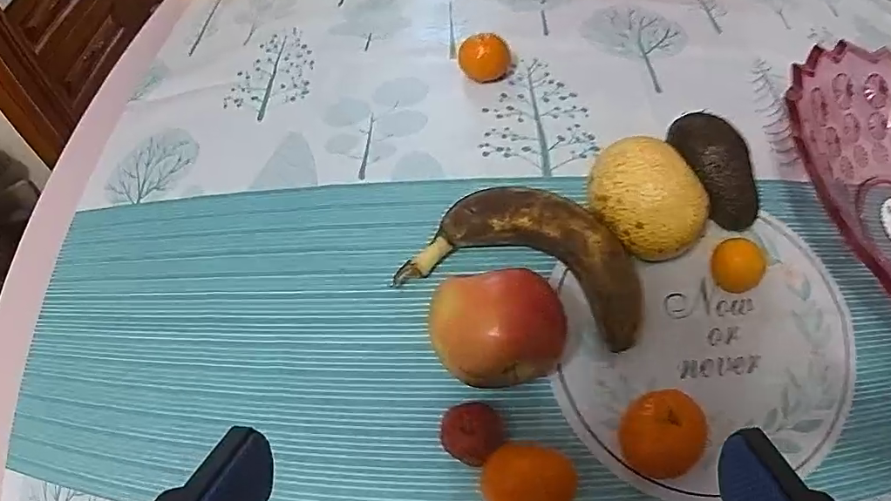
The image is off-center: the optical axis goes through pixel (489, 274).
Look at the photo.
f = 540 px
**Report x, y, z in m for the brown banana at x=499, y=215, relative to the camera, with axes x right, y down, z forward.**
[0.006, -0.038, 0.311]

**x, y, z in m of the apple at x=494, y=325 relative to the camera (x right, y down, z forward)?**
[0.003, 0.020, 0.246]

